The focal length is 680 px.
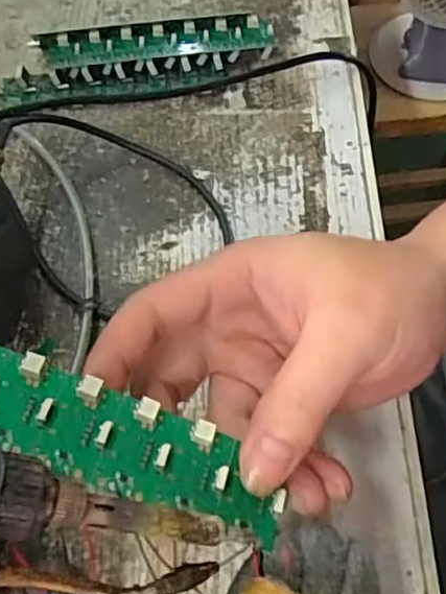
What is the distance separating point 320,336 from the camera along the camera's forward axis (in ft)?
0.725

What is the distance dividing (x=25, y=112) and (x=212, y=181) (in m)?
0.105

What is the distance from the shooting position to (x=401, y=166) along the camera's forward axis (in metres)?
1.138

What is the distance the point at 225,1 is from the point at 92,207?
7.22 inches

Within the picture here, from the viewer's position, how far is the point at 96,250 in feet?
1.151

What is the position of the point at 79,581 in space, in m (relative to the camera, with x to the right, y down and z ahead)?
(-0.037, 0.073, 0.183)

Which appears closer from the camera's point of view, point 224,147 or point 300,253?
point 300,253

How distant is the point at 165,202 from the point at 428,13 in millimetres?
470

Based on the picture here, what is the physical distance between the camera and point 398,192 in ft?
3.600

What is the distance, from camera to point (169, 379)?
0.254 meters

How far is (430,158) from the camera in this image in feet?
3.729

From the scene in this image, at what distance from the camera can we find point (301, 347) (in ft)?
0.739

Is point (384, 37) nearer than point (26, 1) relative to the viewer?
No

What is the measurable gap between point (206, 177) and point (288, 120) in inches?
2.50

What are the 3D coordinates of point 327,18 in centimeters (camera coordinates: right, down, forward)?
(6.9, -18.3, 42.8)

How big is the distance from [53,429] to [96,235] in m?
0.159

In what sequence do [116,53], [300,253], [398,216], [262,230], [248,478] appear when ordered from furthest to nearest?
1. [398,216]
2. [116,53]
3. [262,230]
4. [300,253]
5. [248,478]

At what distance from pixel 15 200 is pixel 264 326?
18.1 centimetres

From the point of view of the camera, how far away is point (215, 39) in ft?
1.320

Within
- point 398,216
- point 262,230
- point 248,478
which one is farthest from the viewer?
point 398,216

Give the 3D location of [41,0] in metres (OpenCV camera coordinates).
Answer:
(-0.126, -0.205, 0.449)

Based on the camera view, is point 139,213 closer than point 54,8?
Yes

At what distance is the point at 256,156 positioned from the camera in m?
0.378
